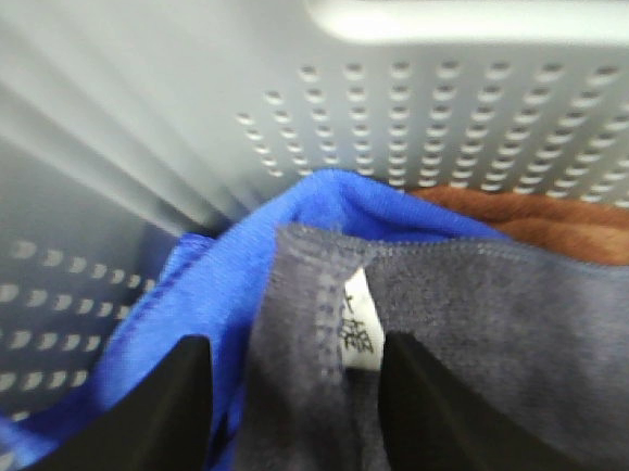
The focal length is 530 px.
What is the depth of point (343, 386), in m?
0.129
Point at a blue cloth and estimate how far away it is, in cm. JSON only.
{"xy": [206, 293], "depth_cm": 16.3}
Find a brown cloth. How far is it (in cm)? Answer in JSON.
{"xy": [595, 233], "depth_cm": 16.9}
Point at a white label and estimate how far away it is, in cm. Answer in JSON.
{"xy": [362, 336], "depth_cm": 14.2}
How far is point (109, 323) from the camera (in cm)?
16.5
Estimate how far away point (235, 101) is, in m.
0.141
